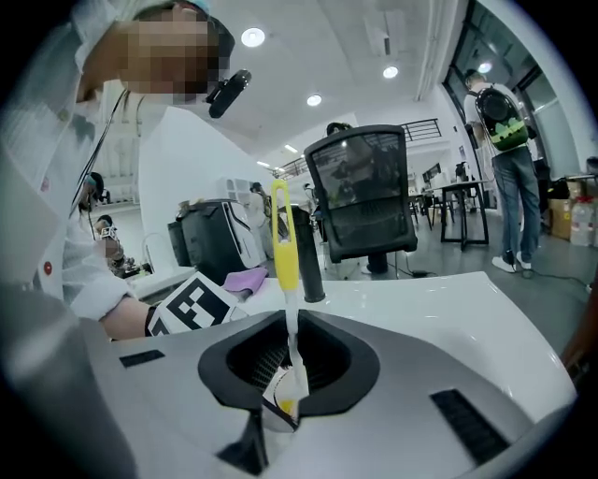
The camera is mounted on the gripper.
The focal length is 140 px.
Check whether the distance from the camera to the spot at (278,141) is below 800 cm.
yes
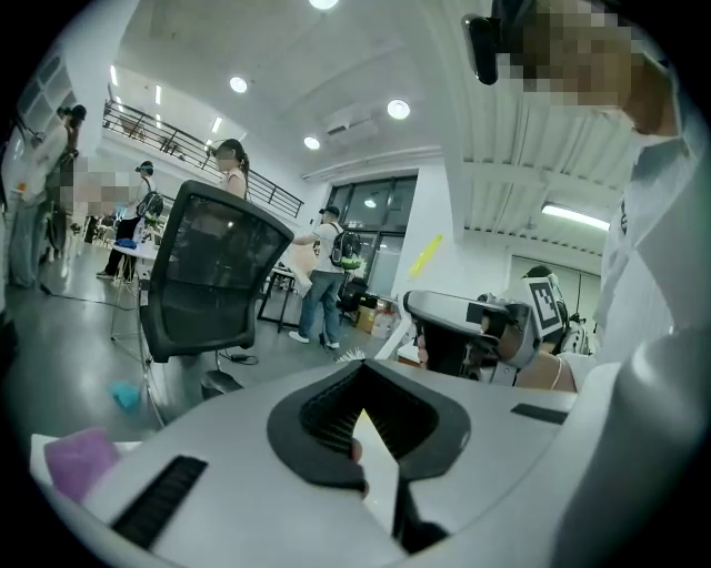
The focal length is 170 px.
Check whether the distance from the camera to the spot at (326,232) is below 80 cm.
no
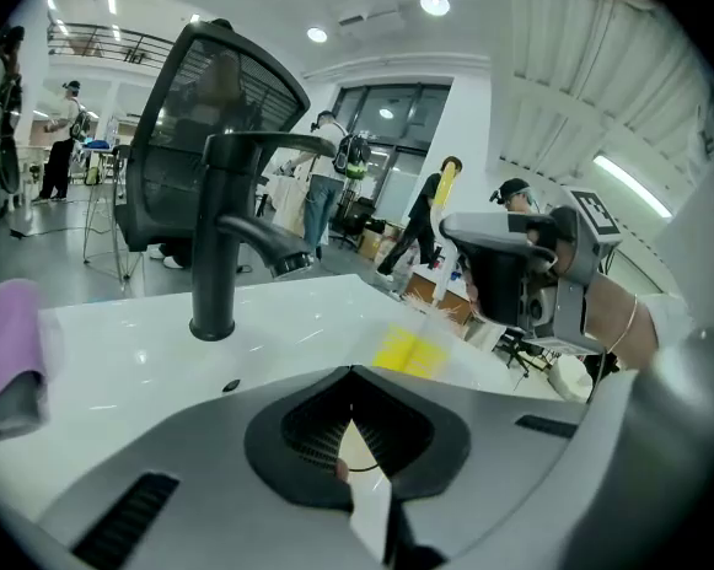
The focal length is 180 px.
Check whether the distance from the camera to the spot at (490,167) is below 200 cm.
no
